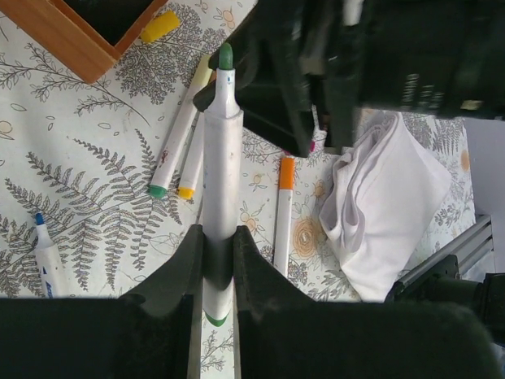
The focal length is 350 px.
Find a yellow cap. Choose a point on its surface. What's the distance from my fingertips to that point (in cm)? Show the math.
Where the fingertips would meet: at (218, 233), depth: about 14.9 cm
Yellow cap: at (167, 21), depth: about 25.1 cm
Ahead = object depth - fingertip depth = 25.1 - 14.9 = 10.2 cm
Right of the fingertips: about -3.9 cm
Down from the fingertips: about -13.9 cm
Straight-line distance = sqrt(ahead^2 + right^2 + down^2) = sqrt(10.2^2 + (-3.9)^2 + (-13.9)^2) = 17.7 cm
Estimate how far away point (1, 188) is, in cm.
19.8
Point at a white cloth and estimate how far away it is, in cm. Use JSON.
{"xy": [392, 181], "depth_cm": 41.5}
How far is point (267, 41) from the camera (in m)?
0.119
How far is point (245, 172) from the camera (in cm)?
31.2
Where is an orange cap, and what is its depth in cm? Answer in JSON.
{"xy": [285, 176], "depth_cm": 33.4}
